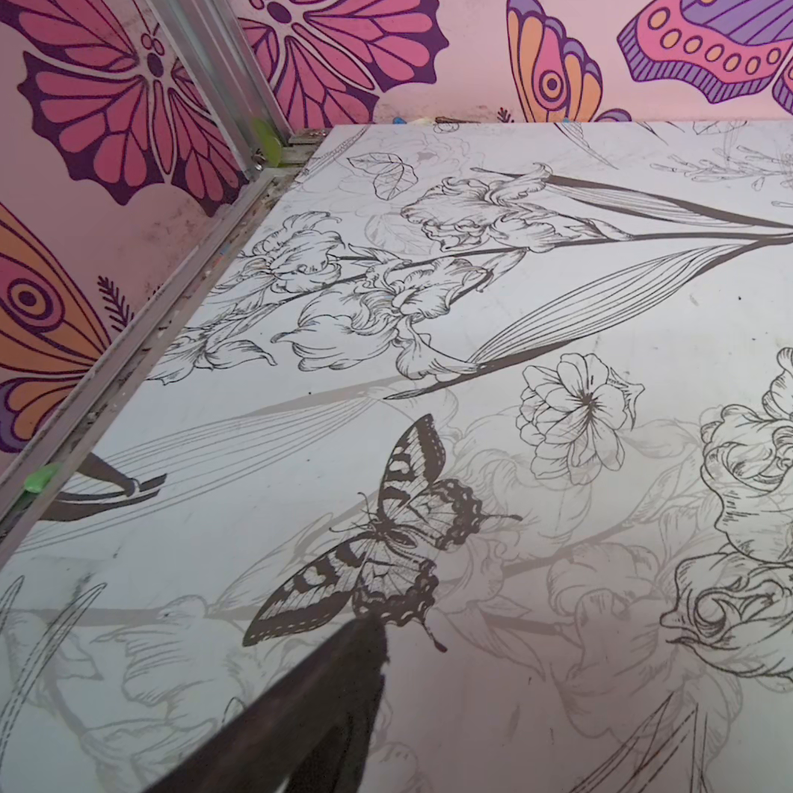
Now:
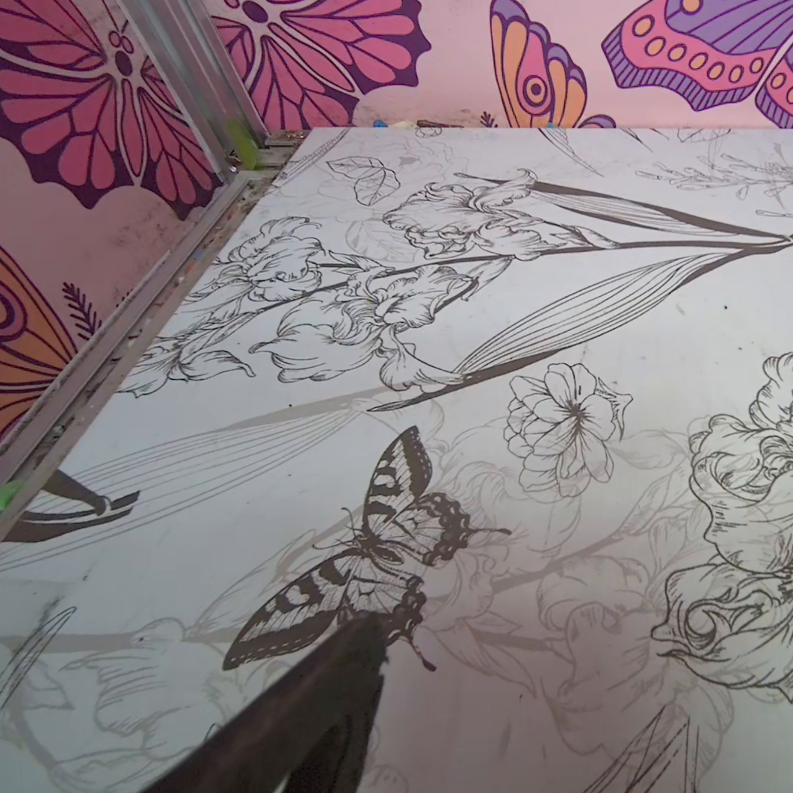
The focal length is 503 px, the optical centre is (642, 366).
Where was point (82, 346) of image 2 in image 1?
[115, 337]
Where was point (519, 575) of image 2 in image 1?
[530, 560]
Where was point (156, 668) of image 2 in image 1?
[180, 643]
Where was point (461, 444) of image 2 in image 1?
[474, 432]
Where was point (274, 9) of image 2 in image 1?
[297, 9]
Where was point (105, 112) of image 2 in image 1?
[138, 112]
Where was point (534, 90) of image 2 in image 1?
[550, 84]
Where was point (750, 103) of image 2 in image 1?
[766, 94]
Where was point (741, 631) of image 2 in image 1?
[751, 620]
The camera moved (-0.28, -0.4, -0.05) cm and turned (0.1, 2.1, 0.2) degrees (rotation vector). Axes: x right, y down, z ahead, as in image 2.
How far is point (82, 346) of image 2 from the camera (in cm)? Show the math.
Same point in image 1: (115, 337)
Lens distortion: small
With the camera's turn undone = (115, 337) rotated by (-0.1, -2.1, -0.2) degrees = (75, 339)
Parallax in x = 75 − 82 = -7 px, too small to triangulate
Depth by eye ≈ 31.1 cm
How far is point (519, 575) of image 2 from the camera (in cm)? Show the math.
Same point in image 1: (530, 560)
Lens distortion: small, but non-square pixels can throw off triangulation
Depth by eye ≈ 18.3 cm
